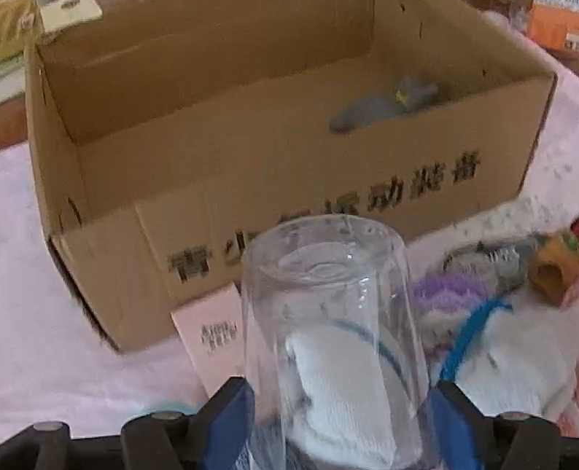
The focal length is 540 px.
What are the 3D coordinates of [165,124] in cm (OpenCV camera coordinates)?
(-10.2, -9.0, 43.3)

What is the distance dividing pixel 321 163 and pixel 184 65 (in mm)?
220

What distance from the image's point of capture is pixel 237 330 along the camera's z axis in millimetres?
275

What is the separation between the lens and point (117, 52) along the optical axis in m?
0.39

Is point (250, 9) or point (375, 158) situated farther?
point (250, 9)

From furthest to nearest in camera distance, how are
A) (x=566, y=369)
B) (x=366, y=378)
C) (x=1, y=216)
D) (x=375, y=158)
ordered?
1. (x=1, y=216)
2. (x=375, y=158)
3. (x=566, y=369)
4. (x=366, y=378)

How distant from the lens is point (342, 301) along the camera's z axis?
0.439 feet

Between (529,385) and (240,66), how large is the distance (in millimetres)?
346

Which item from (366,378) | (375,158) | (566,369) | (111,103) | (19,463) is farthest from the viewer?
(111,103)

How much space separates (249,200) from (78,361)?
147mm

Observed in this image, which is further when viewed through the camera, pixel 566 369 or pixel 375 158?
pixel 375 158

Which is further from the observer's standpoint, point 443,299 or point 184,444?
point 443,299

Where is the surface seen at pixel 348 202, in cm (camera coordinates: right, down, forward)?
(3.1, -1.7, 28.6)

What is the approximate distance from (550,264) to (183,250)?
19.8 cm

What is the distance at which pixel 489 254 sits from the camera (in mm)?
319

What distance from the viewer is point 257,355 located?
13.3cm

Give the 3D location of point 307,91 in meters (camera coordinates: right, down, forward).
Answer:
(0.014, -0.122, 0.449)

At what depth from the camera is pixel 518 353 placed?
21.2 cm

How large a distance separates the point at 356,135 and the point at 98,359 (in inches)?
7.60

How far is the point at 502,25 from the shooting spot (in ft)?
1.65

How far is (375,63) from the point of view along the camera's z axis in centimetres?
47.3

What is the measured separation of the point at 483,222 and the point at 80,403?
0.28 metres

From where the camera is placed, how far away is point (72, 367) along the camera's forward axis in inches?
11.73
